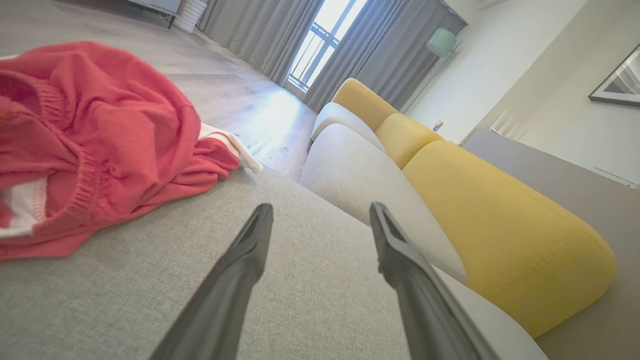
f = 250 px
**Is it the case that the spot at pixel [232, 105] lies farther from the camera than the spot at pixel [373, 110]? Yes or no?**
No.

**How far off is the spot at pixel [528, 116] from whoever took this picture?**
1.73 m.

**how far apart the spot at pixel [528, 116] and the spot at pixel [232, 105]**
2.14 m.

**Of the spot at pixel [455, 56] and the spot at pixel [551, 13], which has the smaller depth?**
The spot at pixel [551, 13].

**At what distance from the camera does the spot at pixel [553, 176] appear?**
1.09 m.

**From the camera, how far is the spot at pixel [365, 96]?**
2.72 m.

